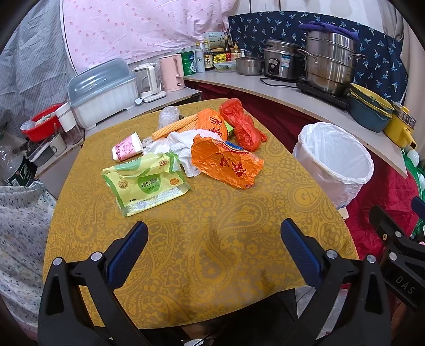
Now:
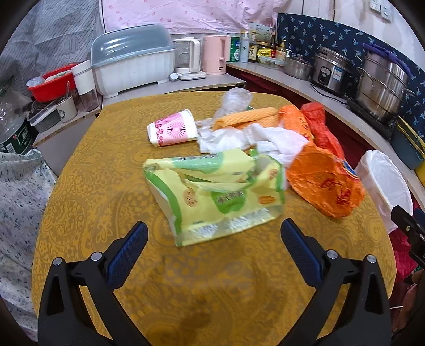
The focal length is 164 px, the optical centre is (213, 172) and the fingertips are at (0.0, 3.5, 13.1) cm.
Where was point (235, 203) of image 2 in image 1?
[154, 186]
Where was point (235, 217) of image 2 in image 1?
[156, 195]
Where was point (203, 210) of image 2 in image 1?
[132, 191]
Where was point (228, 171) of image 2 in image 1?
[145, 166]
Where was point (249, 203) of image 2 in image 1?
[163, 185]
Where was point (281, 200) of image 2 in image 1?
[182, 179]
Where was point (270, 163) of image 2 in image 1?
[162, 156]
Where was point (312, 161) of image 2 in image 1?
[203, 148]
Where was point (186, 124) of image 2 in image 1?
[134, 143]
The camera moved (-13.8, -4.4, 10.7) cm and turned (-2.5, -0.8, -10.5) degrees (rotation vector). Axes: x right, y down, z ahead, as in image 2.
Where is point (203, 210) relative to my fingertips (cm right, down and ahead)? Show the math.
In image 1: (132, 191)
Lens distortion: too large to triangulate
Depth ~ 17.5 cm
Right of the camera = (x - centre x) * depth / focal length = (203 - 213) * 17.5 / 164 = -1.1 cm
Down from the camera = (y - centre y) * depth / focal length = (210 - 172) * 17.5 / 164 = 4.1 cm
Offset = (right, down, depth) - fingertips = (-1.1, 4.1, 17.5) - (0.0, 3.5, 13.1) = (-1.1, 0.6, 4.4) cm
Would the fingertips close on that exact spot? no
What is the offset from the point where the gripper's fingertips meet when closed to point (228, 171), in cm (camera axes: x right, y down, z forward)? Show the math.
In image 1: (145, 166)
Lens distortion: too large to triangulate
Depth ~ 18.4 cm
Right of the camera = (x - centre x) * depth / focal length = (228 - 213) * 18.4 / 164 = 1.7 cm
Down from the camera = (y - centre y) * depth / focal length = (171 - 172) * 18.4 / 164 = -0.1 cm
Offset = (right, down, depth) - fingertips = (1.7, -0.1, 18.4) - (0.0, 3.5, 13.1) = (1.7, -3.6, 5.3) cm
Would the fingertips close on that exact spot? no
